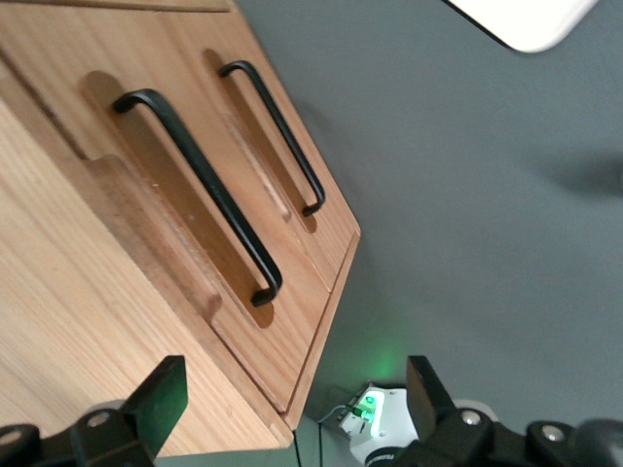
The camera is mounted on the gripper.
**How far from the camera would you say point [421, 100] is in inches?**
17.4in

**By how much does the camera's distance to point [370, 75] exceed its distance to point [81, 449] in inches?**
14.0in

**point [413, 45] or point [235, 240] nearer to camera**
point [235, 240]

**How far back from the lens is point [587, 158] in inches?**
16.8in

**What is the depth value of point [321, 198] in inches?**
15.4in

**I'd like to know the distance between point [321, 198] and point [421, 100]. Report lengths in inches.**
7.0in

**How far is it from point [413, 45] over to point [587, 158] in inches?**
9.4in

